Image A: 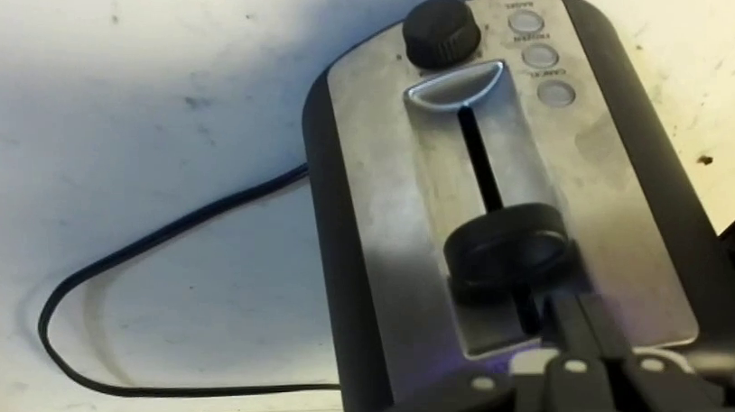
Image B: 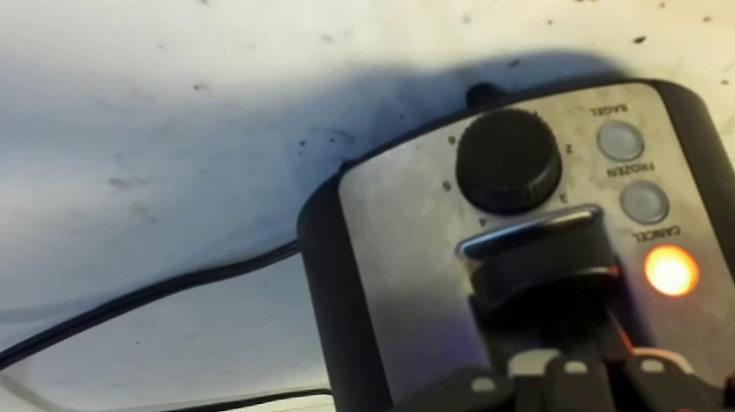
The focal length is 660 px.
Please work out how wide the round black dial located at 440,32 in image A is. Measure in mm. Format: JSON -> {"value_mm": 26}
